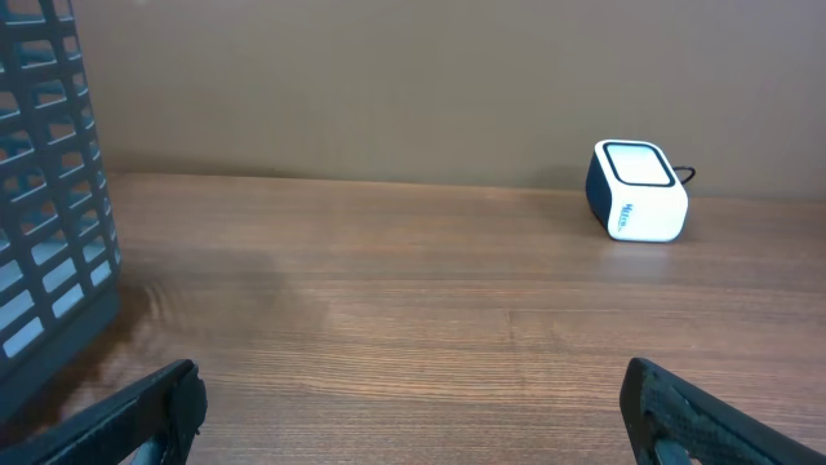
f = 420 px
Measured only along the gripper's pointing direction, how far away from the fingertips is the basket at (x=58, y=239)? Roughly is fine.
0.18 m.

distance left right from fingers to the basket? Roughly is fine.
0.24 m left.

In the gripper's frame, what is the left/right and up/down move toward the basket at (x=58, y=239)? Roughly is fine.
0.24 m left, then 0.06 m down.

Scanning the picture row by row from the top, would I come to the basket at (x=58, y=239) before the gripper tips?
Yes.

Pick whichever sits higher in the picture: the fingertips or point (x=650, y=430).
The fingertips.

